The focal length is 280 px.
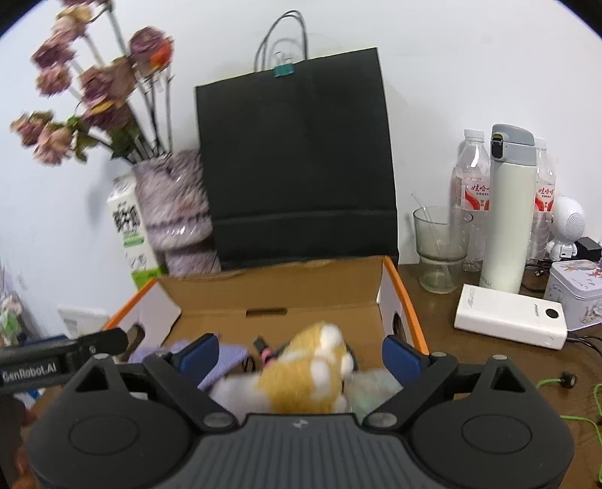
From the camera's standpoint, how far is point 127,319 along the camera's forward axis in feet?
0.989

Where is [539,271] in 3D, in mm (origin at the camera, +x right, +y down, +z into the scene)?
(403, 1, 346)

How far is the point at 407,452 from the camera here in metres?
0.045

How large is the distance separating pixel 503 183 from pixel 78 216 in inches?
36.45

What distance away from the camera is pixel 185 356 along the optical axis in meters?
0.103

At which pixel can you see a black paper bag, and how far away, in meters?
(297, 166), 0.334 meters

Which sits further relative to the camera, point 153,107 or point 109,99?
point 153,107

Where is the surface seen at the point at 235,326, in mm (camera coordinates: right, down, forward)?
(-90, 75, 367)

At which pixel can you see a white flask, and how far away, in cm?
(508, 211), 25.9 cm

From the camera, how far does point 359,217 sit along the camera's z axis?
13.32 inches

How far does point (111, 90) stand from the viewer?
0.234 metres

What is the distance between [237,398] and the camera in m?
0.191

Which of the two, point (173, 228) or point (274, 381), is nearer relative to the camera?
point (274, 381)

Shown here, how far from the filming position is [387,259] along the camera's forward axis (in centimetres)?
31.9

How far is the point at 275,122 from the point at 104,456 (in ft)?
1.177

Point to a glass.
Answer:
(440,248)

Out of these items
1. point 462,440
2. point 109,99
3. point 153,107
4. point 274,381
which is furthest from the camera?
point 153,107

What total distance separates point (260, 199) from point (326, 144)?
0.113m

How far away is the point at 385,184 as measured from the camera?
30.7 cm

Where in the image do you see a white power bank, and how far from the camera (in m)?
[510, 316], 0.251 m

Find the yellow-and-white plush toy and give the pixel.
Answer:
(305,376)

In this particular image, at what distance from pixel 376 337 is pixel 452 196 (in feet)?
0.882

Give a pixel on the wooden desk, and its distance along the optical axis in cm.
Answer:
(483, 345), 26.0 cm
